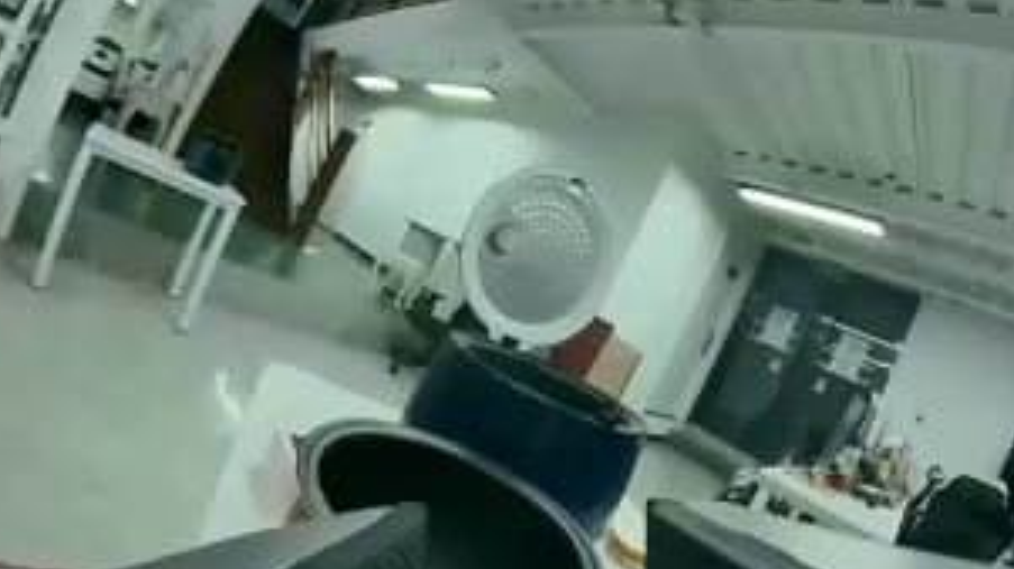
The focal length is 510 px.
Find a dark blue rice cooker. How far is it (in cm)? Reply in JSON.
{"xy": [523, 415], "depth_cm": 49.1}
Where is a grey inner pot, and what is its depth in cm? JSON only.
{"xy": [456, 537], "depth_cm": 41.0}
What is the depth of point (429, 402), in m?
0.540
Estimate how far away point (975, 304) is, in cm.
371.3
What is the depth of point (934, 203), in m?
3.216
